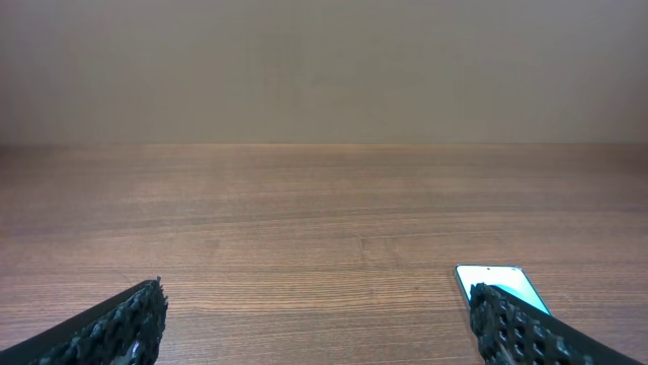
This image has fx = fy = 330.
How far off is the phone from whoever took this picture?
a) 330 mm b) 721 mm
a
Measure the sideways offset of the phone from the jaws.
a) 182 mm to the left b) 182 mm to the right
b
